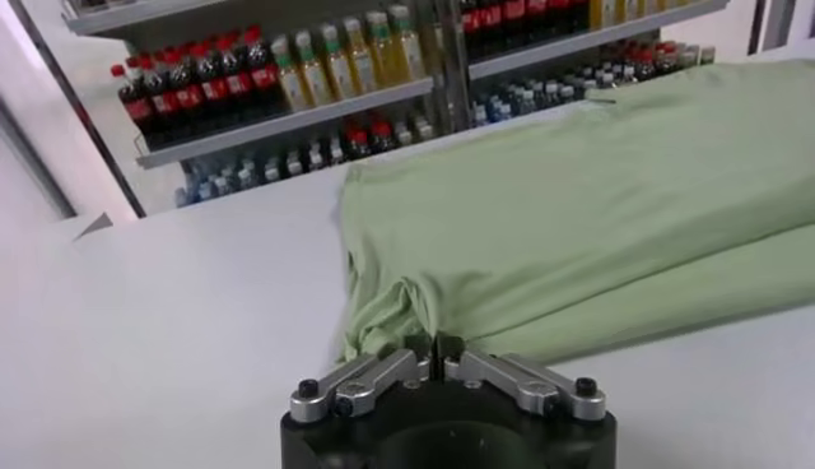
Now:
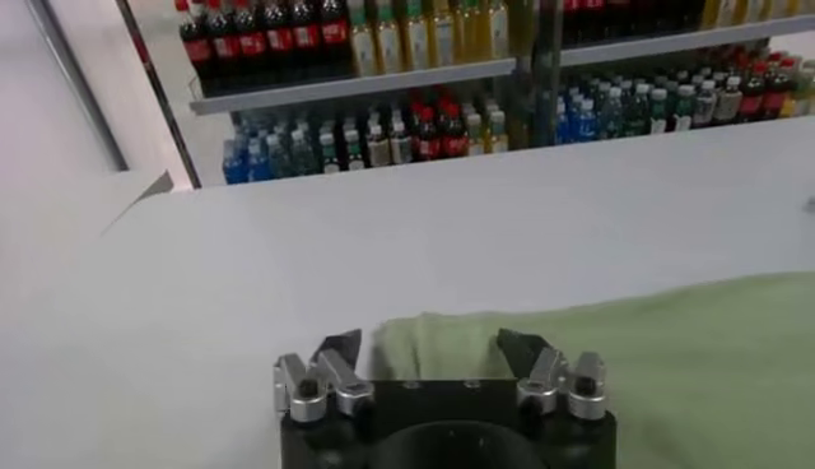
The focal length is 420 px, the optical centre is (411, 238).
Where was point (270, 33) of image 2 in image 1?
[204, 85]
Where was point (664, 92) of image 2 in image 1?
[570, 88]
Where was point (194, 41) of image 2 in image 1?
[133, 101]
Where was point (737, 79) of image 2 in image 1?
[632, 69]
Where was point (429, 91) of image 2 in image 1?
[363, 118]
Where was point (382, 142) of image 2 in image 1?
[324, 168]
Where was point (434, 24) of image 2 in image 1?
[354, 57]
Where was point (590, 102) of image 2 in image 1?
[507, 106]
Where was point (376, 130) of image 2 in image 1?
[317, 159]
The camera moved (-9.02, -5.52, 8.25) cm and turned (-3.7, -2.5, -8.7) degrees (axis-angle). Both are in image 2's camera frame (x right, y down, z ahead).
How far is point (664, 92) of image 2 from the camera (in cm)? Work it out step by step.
Same point in image 1: (570, 88)
Lens distortion: small
With the camera's turn undone = (570, 88) rotated by (3.7, 2.5, 8.7) degrees = (619, 82)
Shift in x = 619 − 664 = -45 px
Pixels from centre = 619 − 411 = 208 px
Depth = (focal length × move right − pixels from centre × move ahead) / shift = (420 × (-9.02) − 208 × 8.25) / (-45) = (-3788.4 − 1716) / (-45) = -5504.4 / (-45) = 122.3 cm
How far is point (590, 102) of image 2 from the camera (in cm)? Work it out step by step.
Same point in image 1: (507, 106)
Lens distortion: small
With the camera's turn undone = (507, 106) rotated by (3.7, 2.5, 8.7) degrees = (550, 92)
Shift in x = 550 − 590 = -40 px
Pixels from centre = 550 − 411 = 139 px
Depth = (focal length × move right − pixels from centre × move ahead) / shift = (420 × (-9.02) − 139 × 8.25) / (-40) = (-3788.4 − 1146.75) / (-40) = -4935.15 / (-40) = 123.4 cm
